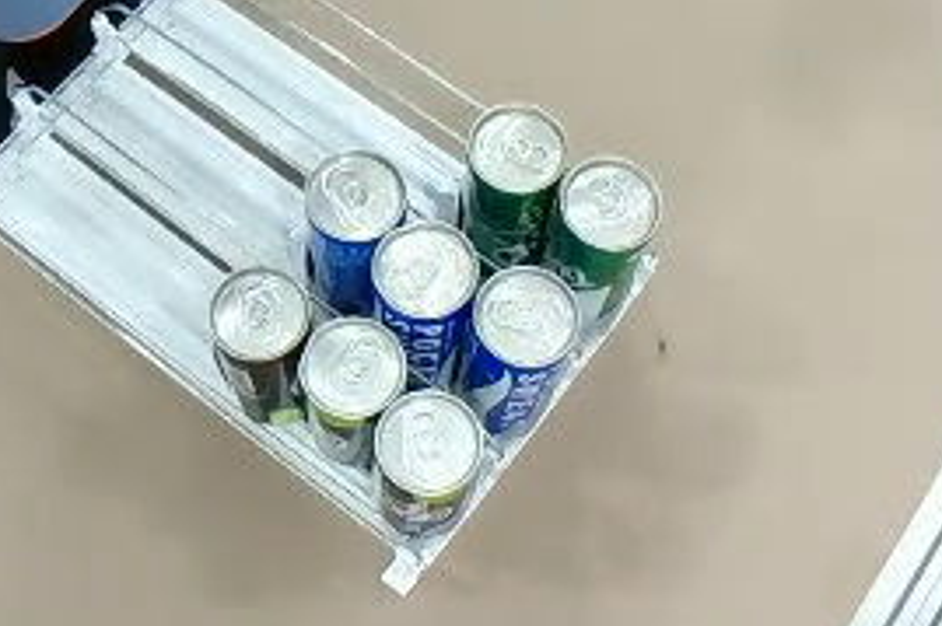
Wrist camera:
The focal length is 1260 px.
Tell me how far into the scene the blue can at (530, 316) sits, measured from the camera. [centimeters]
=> 59.7cm.
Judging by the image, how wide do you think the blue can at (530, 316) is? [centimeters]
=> 4.7cm.
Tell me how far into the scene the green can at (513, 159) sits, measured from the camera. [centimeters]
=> 62.9cm.
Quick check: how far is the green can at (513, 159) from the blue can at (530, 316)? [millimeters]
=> 85mm.
